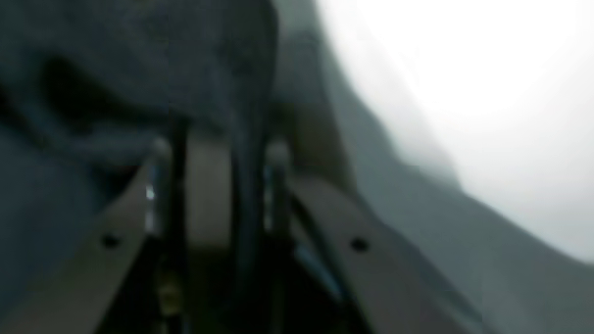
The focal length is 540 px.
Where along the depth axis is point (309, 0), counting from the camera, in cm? 12.7 cm
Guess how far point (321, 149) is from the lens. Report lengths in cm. 12.8 cm
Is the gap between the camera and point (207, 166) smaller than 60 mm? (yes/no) no
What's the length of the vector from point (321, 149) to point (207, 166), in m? 0.037 m
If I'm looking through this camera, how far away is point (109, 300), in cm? 6.9 cm
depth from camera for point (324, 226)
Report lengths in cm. 8.8 cm
